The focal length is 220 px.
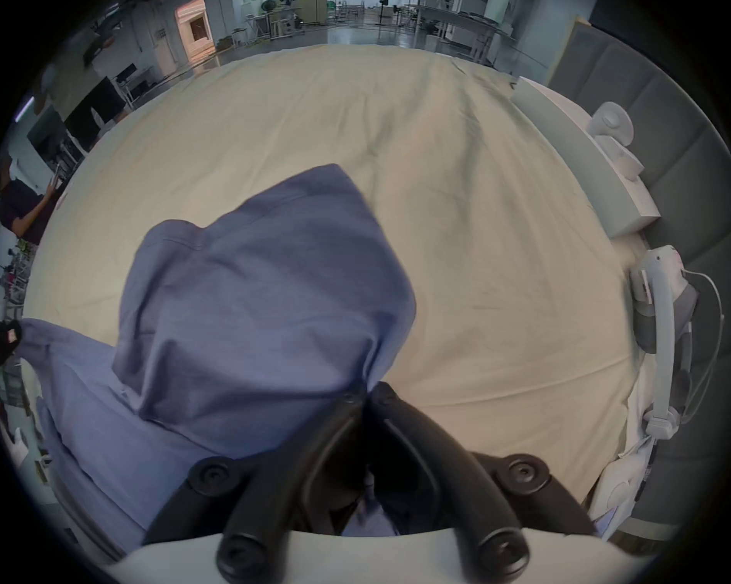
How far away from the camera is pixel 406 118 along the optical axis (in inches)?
6.94

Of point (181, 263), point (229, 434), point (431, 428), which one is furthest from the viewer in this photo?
point (181, 263)

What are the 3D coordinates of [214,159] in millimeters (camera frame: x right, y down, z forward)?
(-146, -128, 154)

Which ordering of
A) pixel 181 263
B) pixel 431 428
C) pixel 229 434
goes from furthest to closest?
pixel 181 263, pixel 229 434, pixel 431 428

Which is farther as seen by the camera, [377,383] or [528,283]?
[528,283]

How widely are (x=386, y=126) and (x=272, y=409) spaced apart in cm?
24.0

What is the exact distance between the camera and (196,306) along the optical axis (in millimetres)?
113

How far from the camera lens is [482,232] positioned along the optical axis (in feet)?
0.446

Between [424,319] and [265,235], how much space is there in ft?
0.355

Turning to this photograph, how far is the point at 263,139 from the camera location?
0.529 feet

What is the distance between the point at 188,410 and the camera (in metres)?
0.096

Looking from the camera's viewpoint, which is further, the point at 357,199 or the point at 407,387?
the point at 357,199

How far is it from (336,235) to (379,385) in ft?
0.284

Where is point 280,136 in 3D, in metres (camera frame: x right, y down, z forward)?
(-0.079, -0.145, 0.162)

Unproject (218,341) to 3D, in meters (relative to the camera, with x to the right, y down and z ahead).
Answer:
(-0.086, 0.029, 0.109)

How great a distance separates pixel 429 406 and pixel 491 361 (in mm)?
45

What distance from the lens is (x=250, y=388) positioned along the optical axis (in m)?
0.105

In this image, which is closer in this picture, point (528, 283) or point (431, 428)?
point (431, 428)

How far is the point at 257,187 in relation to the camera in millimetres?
141

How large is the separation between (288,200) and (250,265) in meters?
0.051

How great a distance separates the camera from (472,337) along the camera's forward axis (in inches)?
4.51

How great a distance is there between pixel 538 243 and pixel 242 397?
23.1 centimetres

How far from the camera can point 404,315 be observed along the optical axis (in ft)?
0.373
